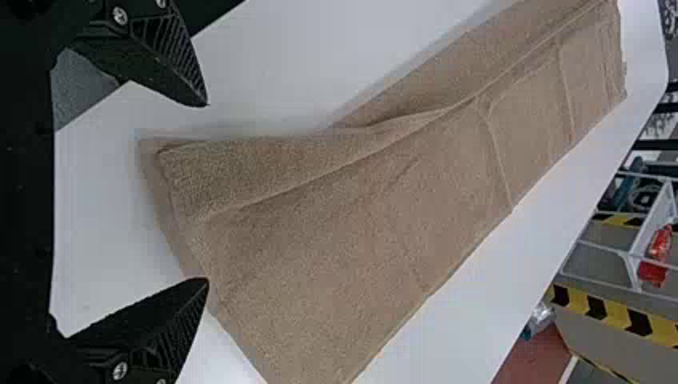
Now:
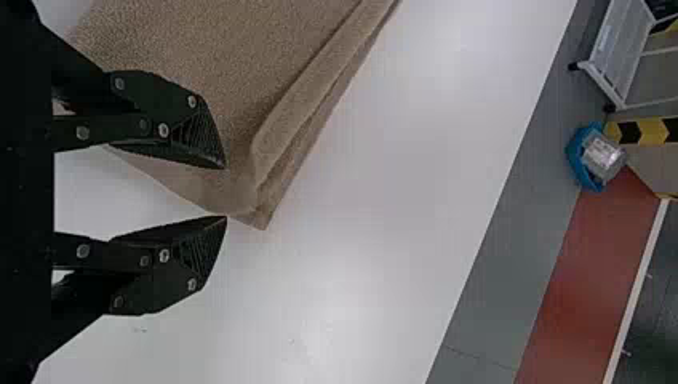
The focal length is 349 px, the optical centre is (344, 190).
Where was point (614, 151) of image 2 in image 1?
[546, 309]
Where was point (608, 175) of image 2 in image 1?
[537, 328]
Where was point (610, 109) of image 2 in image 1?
hidden
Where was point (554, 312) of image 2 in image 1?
out of view
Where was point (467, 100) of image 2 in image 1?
[470, 347]
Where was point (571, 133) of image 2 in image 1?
hidden
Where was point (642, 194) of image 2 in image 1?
[559, 346]
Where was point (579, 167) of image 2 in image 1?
hidden
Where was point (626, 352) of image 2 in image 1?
out of view
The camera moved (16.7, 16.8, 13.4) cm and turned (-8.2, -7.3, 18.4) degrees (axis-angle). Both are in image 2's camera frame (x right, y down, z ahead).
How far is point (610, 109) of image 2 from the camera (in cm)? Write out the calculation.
Match in image 1: hidden, so can't triangulate
Estimated depth ≈ 189.4 cm
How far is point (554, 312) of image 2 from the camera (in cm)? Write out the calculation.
Match in image 1: out of view, so can't triangulate
Estimated depth ≈ 183.9 cm
